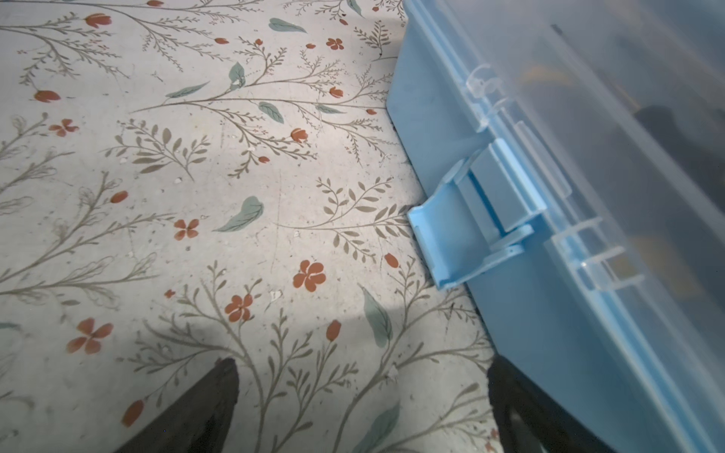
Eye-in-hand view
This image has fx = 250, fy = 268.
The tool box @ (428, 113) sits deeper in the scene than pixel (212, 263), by 0.028 metres.
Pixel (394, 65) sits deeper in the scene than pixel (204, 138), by 0.074 metres.
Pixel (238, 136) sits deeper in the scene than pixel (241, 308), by 0.042 metres.
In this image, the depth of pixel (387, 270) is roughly 0.148 metres.
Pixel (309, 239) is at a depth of 0.146 metres.
